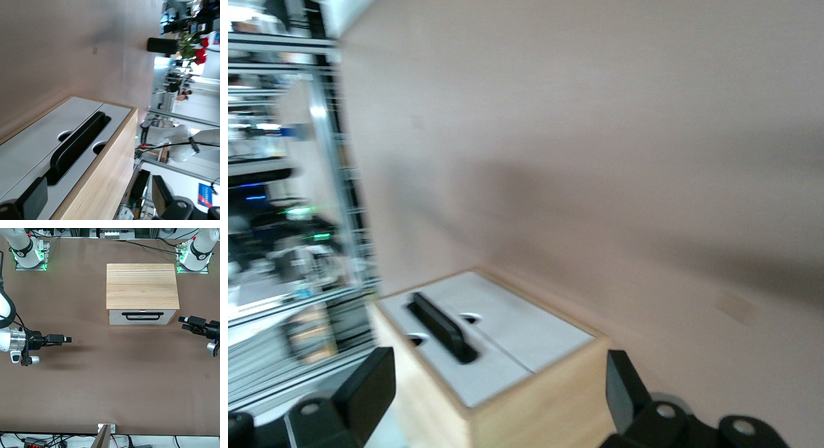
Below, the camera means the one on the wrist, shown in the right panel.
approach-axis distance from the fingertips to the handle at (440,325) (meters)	0.298
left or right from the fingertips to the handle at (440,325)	left
